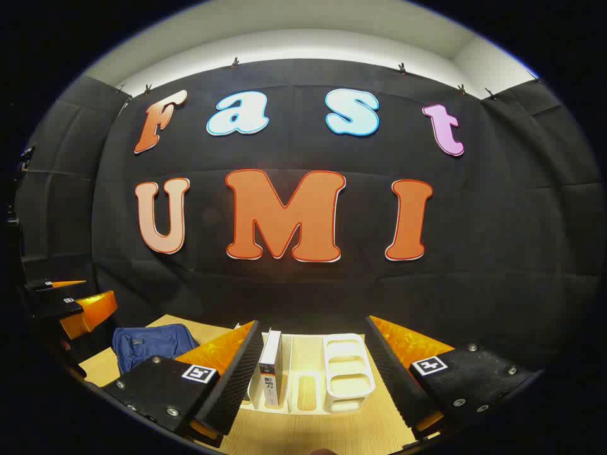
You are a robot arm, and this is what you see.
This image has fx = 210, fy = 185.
Who's farther from the camera here, the book at x=270, y=375 or the bookshelf at x=348, y=373? the bookshelf
Guess how far pixel x=340, y=348 is from the lens. In centimeters, please. 44.5cm
What depth does the camera see pixel x=214, y=178 at? In centimeters, please. 61.0cm
What is the distance between the bookshelf at x=348, y=373 and the book at x=270, y=375, measured point to point? In centimeters, please. 19.6cm
Range to pixel x=171, y=337? In centimeters, please. 45.7cm
For pixel x=446, y=236 and pixel x=318, y=356, whose distance to the camera is larger? pixel x=446, y=236
Give an estimate of the distance between pixel x=376, y=109 and pixel x=214, y=178. In centimeters, please. 64.8cm
how far pixel x=446, y=236 from pixel x=140, y=180
In centimeters, please. 122.3cm
